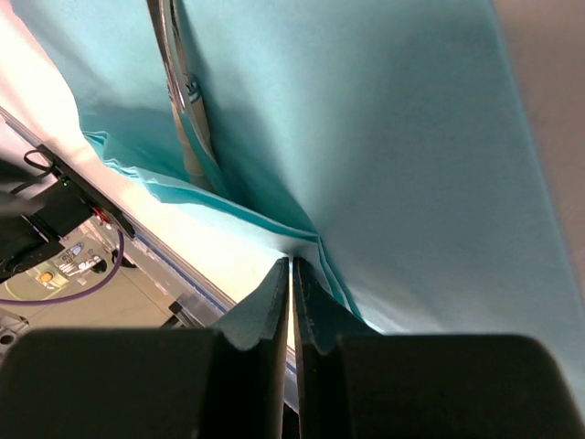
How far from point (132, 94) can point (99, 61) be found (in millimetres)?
20

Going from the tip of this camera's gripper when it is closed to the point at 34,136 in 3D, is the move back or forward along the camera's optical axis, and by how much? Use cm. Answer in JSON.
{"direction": "forward", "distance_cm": 33.9}

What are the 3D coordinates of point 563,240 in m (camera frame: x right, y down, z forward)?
(0.048, 0.003, 0.062)

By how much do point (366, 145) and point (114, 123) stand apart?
15.0cm

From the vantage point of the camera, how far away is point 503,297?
0.08 meters

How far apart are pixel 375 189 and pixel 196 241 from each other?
8.28 inches

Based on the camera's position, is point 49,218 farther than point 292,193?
Yes

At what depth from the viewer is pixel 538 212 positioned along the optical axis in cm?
6.2

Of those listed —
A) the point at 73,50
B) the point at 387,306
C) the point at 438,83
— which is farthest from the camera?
the point at 73,50

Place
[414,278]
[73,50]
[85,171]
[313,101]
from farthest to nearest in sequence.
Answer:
[85,171] > [73,50] > [414,278] > [313,101]

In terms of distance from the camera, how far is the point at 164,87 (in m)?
0.12

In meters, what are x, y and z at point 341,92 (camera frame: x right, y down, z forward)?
(0.010, -0.027, 0.074)

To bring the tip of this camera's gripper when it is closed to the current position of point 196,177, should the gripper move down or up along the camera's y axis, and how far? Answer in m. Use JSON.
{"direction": "up", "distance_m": 0.036}

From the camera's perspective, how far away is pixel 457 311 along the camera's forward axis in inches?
3.96

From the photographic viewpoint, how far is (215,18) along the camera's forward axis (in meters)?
0.08

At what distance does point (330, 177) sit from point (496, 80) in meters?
0.05

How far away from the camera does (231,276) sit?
27.3cm

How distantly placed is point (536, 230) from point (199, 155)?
0.352 feet

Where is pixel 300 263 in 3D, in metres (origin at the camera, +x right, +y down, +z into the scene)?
(0.002, 0.014, 0.131)

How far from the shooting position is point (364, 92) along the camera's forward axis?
71 mm

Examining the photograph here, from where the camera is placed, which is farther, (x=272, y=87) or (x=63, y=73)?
(x=63, y=73)

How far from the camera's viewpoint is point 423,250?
0.09m

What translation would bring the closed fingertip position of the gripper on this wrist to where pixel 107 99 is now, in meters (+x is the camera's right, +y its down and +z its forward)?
(-0.088, -0.078, 0.021)

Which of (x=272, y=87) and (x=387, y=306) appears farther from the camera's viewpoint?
(x=387, y=306)

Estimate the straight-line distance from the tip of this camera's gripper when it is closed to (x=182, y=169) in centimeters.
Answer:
6.4

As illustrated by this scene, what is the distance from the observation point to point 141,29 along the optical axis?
11.1 centimetres
